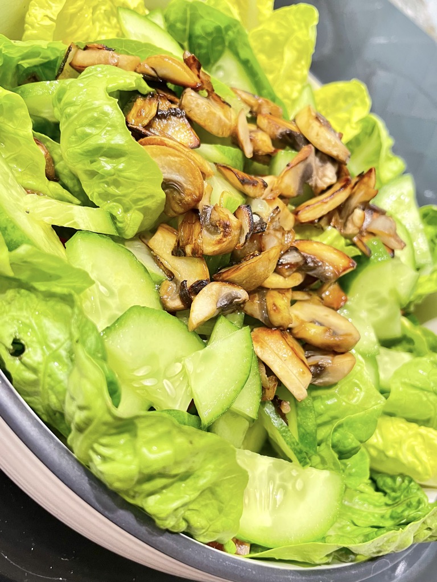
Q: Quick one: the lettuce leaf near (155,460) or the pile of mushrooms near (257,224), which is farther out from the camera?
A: pile of mushrooms
